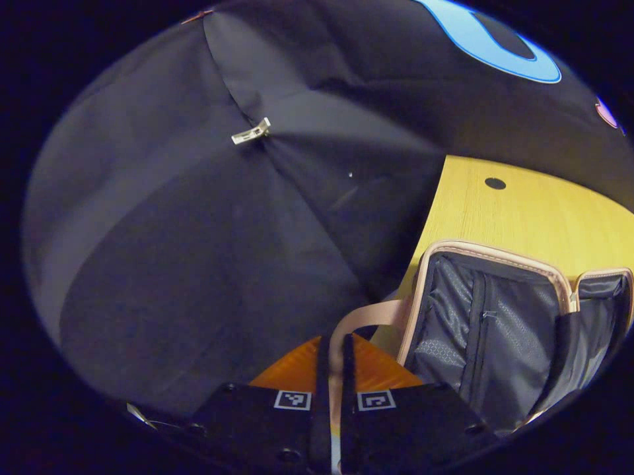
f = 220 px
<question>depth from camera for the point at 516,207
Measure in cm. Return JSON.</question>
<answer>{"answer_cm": 20.9}</answer>
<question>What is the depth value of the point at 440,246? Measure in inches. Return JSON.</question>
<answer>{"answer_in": 6.2}</answer>
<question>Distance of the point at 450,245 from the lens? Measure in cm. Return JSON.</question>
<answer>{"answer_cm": 15.6}</answer>
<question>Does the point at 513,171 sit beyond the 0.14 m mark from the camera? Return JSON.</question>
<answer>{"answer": true}</answer>
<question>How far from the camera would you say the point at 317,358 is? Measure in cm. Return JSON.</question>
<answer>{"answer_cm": 9.7}</answer>
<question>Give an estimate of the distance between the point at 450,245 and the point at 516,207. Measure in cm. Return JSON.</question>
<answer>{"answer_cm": 19.6}</answer>
